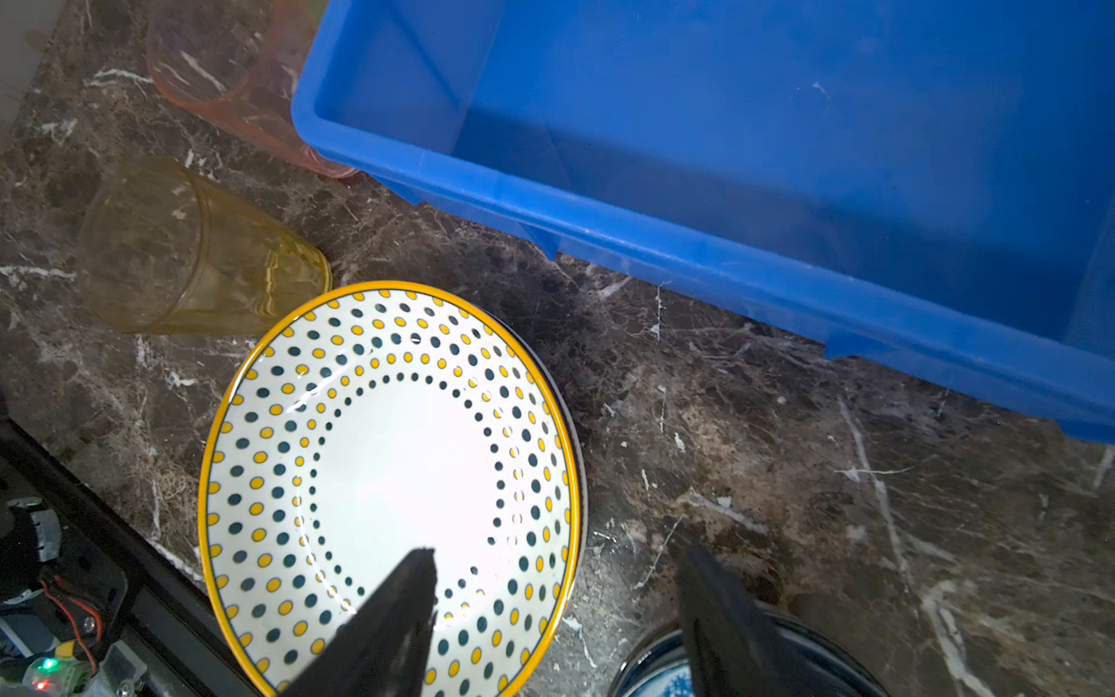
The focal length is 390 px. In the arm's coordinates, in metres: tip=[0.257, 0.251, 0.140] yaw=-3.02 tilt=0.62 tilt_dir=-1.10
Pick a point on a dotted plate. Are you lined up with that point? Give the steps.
Dotted plate: at (392, 439)
Spot straight below the gripper: (608, 467)
Error right in the picture ≈ -0.122 m
Error up in the picture ≈ 0.014 m
Picture right, in the arm's axes = (cos(yaw), sin(yaw)) = (cos(-3.02), sin(-3.02)) = (-0.993, -0.121)
Picture up, in the arm's axes = (-sin(yaw), cos(yaw)) = (0.121, -0.993)
Move = error right · picture right + error up · picture up = -0.122 · (-0.993, -0.121) + 0.014 · (0.121, -0.993) = (0.123, 0.001) m
New position = tip + move = (0.257, 0.251) + (0.123, 0.001) = (0.380, 0.252) m
Distance to move = √(0.123² + 0.001²) = 0.123 m
Lined up (within 0.02 m)? 0.123 ≥ 0.02, so no
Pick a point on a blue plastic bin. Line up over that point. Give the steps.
Blue plastic bin: at (849, 168)
Spot straight below the gripper: (608, 467)
Error right in the picture ≈ 0.127 m
Error up in the picture ≈ 0.146 m
Picture right, in the arm's axes = (cos(yaw), sin(yaw)) = (cos(-3.02), sin(-3.02)) = (-0.993, -0.121)
Picture up, in the arm's axes = (-sin(yaw), cos(yaw)) = (0.121, -0.993)
Move = error right · picture right + error up · picture up = 0.127 · (-0.993, -0.121) + 0.146 · (0.121, -0.993) = (-0.108, -0.160) m
New position = tip + move = (0.257, 0.251) + (-0.108, -0.160) = (0.149, 0.091) m
Distance to move = √((-0.108)² + (-0.160)²) = 0.193 m
Lined up before moving (within 0.02 m)? 0.193 ≥ 0.02, so no
